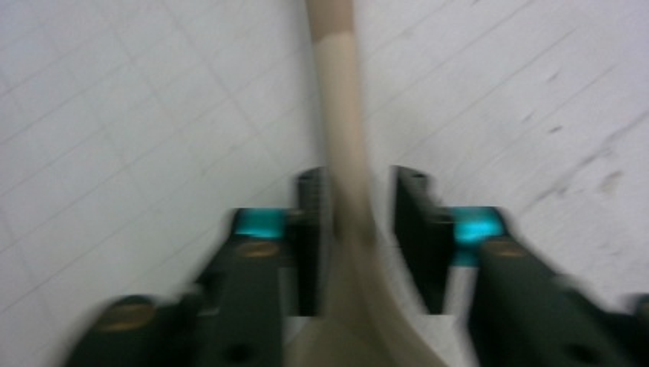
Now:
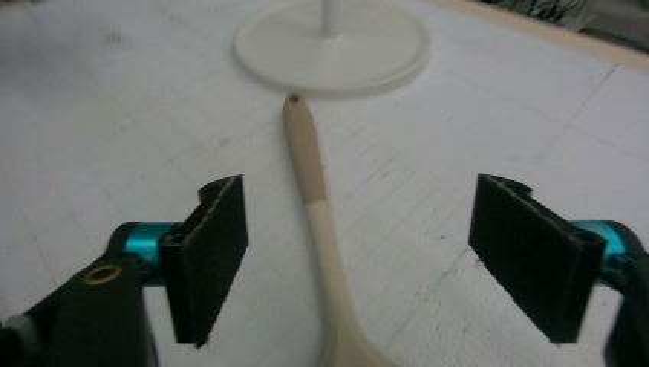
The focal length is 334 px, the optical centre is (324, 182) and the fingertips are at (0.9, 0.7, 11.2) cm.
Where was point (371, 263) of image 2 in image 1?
[422, 158]
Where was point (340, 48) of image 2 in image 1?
out of view
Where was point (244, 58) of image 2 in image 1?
out of view
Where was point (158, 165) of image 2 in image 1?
out of view
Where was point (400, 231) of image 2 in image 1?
[484, 109]
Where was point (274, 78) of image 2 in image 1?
out of view
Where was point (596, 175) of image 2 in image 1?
out of view
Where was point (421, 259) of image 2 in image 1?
[510, 162]
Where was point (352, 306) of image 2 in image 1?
[374, 224]
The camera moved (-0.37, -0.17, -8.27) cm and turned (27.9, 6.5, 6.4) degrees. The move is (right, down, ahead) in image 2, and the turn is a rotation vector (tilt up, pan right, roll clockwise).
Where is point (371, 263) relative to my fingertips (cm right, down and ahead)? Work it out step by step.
Same point in image 1: (422, 158)
Lens distortion: small
With the camera's turn undone = (422, 158) rotated by (-27.9, -6.5, -6.4) degrees = (394, 318)
Parallax in y = 318 - 263 = 55 px
Pixels from centre = 318 - 182 = 136 px
Depth = (focal length × move down - pixels from centre × move ahead) / parallax = (334 × (-0.17) - 136 × (-8.27)) / 55 = (-56.78 - (-1124.72)) / 55 = 1067.94 / 55 = 19.4 cm
Right of the camera = (x - centre x) × depth / focal length = (371 - 324) × 19.4 / 334 = 2.7 cm
Down from the camera = (y - centre y) × depth / focal length = (263 - 182) × 19.4 / 334 = 4.7 cm
From the fingertips = (right, down, depth) - fingertips = (2.7, 4.7, 19.4) - (0.9, 0.7, 11.2) = (1.8, 4.0, 8.2) cm
Between the fingers? no
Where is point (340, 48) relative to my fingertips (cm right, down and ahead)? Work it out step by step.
Same point in image 1: out of view, so can't triangulate
Estimated depth ≈ 33.4 cm
Right of the camera ≈ 1.6 cm
Down from the camera ≈ -13.6 cm
From the fingertips = (right, down, depth) - fingertips = (1.6, -13.6, 33.4) - (0.9, 0.7, 11.2) = (0.7, -14.3, 22.2) cm
Between the fingers? no
